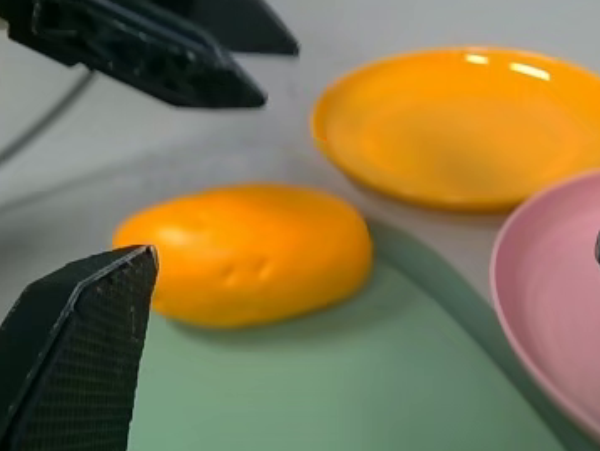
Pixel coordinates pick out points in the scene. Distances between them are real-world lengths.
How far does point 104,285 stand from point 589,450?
0.685 feet

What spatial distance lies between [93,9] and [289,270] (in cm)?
12.2

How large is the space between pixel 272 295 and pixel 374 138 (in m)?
0.184

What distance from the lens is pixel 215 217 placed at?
0.276m

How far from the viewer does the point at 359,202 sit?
0.366 meters

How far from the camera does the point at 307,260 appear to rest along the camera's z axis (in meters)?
0.272

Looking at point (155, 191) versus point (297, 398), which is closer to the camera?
point (297, 398)

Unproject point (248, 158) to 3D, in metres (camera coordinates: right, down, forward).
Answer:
(-0.032, -0.042, 0.418)

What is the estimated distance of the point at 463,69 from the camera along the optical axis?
48.1cm

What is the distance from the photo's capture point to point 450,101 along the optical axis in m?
0.454

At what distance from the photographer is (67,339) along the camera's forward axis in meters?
0.070

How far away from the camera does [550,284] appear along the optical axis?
29.1 cm

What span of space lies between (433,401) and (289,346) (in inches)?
2.58

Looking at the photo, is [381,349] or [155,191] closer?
[381,349]

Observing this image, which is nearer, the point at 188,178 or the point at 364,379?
the point at 364,379

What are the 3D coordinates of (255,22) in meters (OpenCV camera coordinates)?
(-0.020, -0.091, 0.297)

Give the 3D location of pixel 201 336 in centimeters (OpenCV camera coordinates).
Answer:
(-4.3, 4.9, 29.5)

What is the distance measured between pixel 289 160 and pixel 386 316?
151 millimetres

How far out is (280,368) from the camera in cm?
27.6

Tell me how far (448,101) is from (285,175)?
13.6 centimetres

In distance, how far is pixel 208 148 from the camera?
17.10 inches
